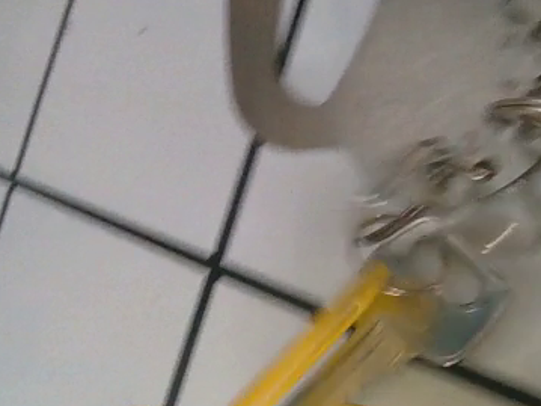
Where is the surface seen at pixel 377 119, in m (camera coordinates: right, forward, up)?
(0.022, 0.127, 0.017)

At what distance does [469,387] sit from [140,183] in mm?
100

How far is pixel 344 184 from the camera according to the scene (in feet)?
0.421

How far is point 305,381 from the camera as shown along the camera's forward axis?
4.90 inches

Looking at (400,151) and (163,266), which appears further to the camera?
(163,266)

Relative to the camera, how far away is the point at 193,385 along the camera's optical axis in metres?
0.139

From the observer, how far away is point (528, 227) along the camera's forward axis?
0.106 meters

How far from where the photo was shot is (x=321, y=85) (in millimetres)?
137

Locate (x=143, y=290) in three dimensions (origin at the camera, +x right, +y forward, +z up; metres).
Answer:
(-0.034, 0.155, -0.023)

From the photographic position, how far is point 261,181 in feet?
0.463

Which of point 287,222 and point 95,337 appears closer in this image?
point 287,222

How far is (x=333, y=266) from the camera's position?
4.94 inches

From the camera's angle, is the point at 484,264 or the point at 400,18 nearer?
the point at 484,264

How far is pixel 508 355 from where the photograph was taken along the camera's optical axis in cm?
10.3

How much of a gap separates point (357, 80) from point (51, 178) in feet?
0.355

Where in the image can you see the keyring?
(246, 30)

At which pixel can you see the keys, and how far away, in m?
[294, 370], 0.123 m

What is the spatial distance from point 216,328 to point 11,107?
5.06 inches

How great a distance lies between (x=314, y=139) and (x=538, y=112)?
0.046 meters
